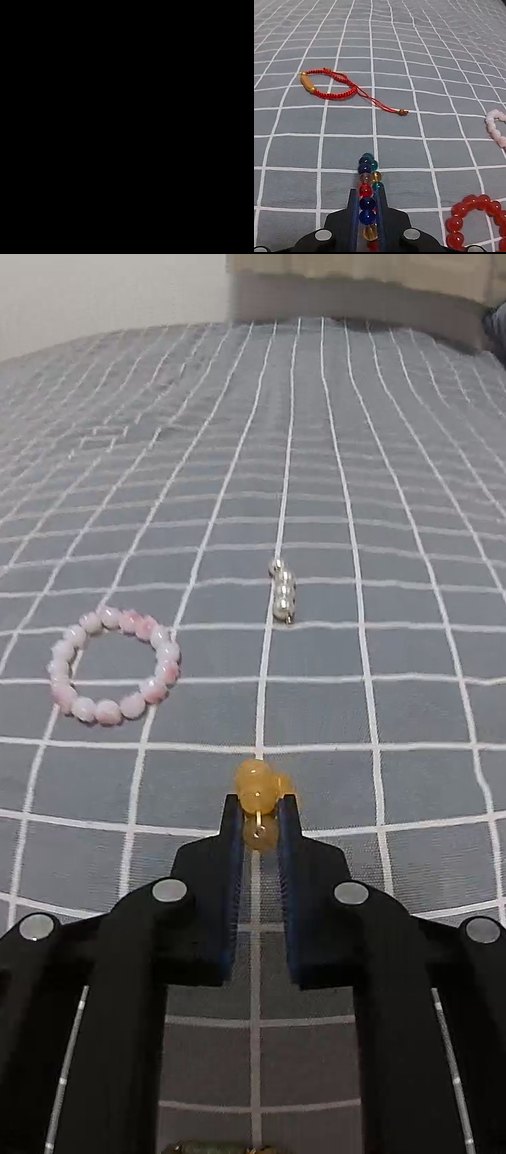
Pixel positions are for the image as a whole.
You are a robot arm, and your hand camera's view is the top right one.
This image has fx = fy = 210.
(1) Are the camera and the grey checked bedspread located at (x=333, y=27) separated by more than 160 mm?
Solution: yes
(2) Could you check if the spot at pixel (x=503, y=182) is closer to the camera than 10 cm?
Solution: no
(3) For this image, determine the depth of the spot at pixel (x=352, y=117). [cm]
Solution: approximately 20.9 cm
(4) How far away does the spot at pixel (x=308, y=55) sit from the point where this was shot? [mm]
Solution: approximately 289 mm
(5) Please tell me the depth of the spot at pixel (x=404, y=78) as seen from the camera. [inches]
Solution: approximately 10.7 in
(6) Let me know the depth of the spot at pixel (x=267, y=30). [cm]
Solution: approximately 35.0 cm
